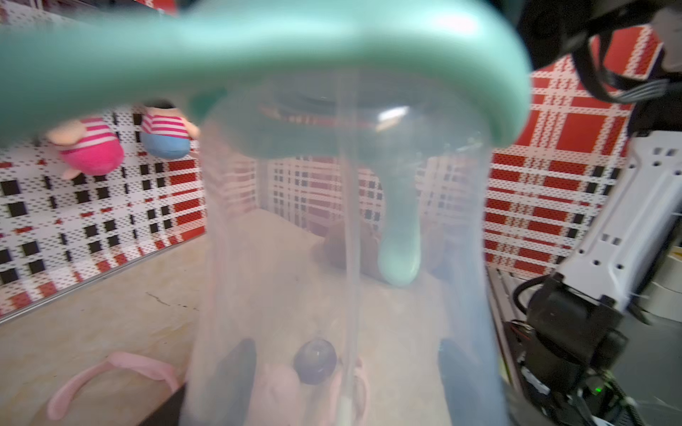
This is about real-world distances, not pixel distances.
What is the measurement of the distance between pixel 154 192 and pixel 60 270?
0.683 ft

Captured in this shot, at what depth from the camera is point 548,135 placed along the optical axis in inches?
20.40

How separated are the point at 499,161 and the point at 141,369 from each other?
2.405ft

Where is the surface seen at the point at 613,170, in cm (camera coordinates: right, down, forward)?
(56.7, -8.0, 50.3)

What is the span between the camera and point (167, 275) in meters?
0.489

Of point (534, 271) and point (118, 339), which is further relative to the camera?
point (534, 271)

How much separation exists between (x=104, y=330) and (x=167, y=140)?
1.061ft

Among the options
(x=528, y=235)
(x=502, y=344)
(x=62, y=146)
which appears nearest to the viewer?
(x=62, y=146)

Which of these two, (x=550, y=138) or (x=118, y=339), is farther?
(x=550, y=138)

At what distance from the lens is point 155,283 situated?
0.462 metres

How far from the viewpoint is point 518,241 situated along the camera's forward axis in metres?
0.593

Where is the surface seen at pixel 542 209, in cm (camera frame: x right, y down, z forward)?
(46.2, -0.3, 55.8)

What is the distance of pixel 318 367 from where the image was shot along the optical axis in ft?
0.370

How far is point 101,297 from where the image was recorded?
41.6 centimetres

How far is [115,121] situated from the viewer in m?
0.477

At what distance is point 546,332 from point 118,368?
0.538 meters

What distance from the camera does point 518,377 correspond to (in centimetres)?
34.0
